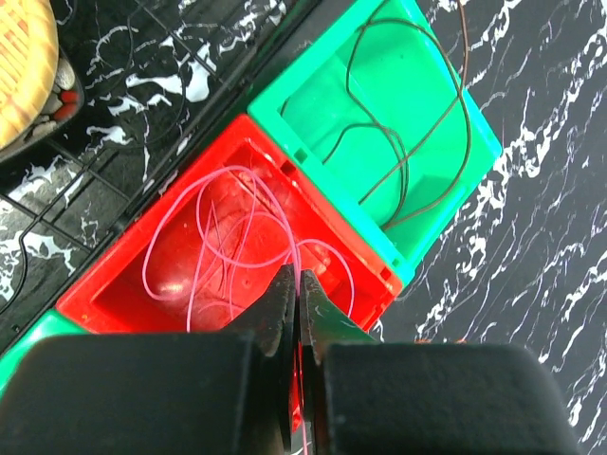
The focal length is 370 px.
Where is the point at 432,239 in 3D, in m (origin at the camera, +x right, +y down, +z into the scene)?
(0.098, 0.006, 0.286)

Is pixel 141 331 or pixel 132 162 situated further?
pixel 132 162

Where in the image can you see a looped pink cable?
(228, 171)

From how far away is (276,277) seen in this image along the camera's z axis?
0.433 feet

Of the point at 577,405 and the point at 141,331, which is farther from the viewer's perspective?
the point at 577,405

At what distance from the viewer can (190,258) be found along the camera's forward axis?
0.808 feet

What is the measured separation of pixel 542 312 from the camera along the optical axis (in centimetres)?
43.1

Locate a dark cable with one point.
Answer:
(459, 96)

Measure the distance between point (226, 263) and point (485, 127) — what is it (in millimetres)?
199

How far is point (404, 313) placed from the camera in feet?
1.108

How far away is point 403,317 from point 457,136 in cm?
16.6

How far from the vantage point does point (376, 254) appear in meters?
0.218

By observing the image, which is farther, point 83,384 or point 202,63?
point 202,63

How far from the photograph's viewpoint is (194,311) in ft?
0.824

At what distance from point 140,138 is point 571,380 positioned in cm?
57.0

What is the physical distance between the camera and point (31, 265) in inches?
8.31

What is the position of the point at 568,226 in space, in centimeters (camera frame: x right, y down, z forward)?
(31.4, -0.6, 43.5)

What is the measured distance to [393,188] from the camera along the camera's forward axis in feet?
1.029

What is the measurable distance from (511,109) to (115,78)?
358mm
